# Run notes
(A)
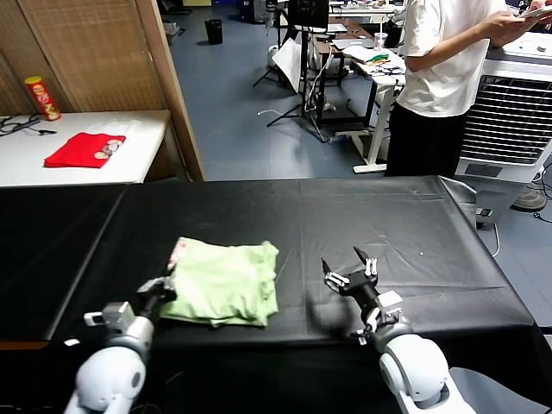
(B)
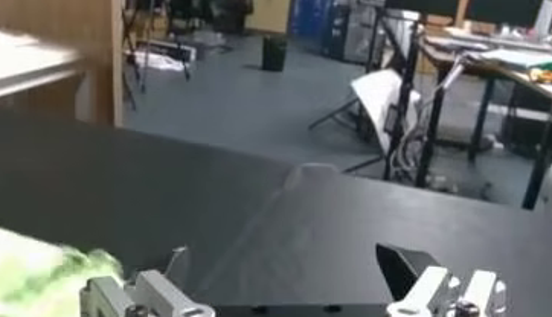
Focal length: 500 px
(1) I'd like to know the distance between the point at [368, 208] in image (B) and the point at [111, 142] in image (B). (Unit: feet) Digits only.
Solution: 1.1
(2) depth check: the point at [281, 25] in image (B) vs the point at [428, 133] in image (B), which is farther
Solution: point at [281, 25] in image (B)
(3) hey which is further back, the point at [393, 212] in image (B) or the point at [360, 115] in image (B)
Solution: point at [360, 115] in image (B)
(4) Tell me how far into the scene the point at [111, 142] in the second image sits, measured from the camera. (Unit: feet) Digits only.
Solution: 2.1
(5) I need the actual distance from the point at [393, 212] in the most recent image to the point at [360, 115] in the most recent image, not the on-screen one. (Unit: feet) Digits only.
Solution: 10.4
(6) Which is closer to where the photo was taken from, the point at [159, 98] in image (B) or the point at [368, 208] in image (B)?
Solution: point at [368, 208] in image (B)
